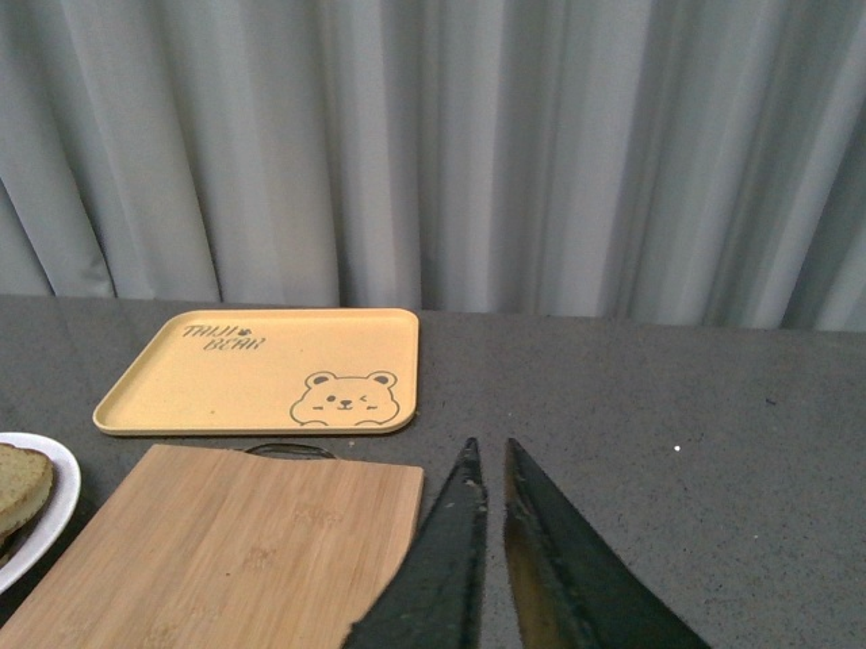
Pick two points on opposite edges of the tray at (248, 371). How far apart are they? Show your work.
Physical span ~ 31.6 cm
Opposite edges: (124, 373), (415, 371)
Span in the image = sqrt((415 - 124)**2 + (373 - 371)**2) = 291 px
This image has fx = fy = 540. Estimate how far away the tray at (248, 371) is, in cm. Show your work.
Depth = focal length * physical span / span in the image = 540 * 31.6 / 291 = 58.6 cm
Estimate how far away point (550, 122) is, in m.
0.633
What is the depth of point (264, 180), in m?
0.633
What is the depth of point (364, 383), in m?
0.576
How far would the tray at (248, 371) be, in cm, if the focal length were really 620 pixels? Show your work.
Depth = focal length * physical span / span in the image = 620 * 31.6 / 291 = 67.3 cm
